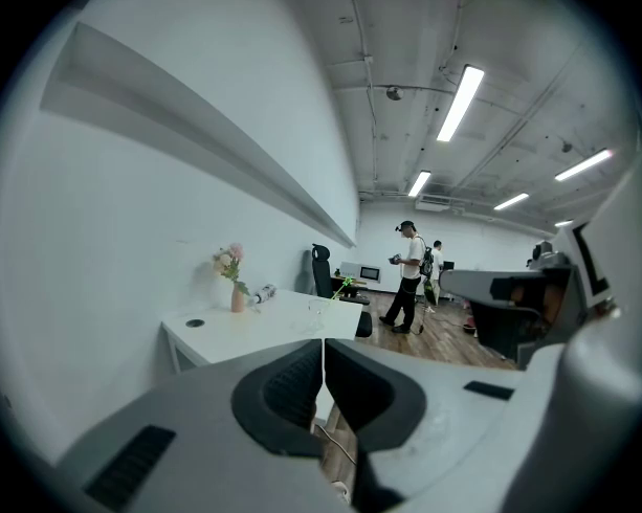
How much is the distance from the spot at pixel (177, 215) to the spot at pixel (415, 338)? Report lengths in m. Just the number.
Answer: 2.752
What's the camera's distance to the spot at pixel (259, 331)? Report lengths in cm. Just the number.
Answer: 50.4
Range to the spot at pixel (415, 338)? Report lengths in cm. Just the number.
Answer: 193.6
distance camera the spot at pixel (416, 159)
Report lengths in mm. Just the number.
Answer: 2932
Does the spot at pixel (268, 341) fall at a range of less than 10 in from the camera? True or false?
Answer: False.
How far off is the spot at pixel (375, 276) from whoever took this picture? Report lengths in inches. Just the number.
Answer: 88.8
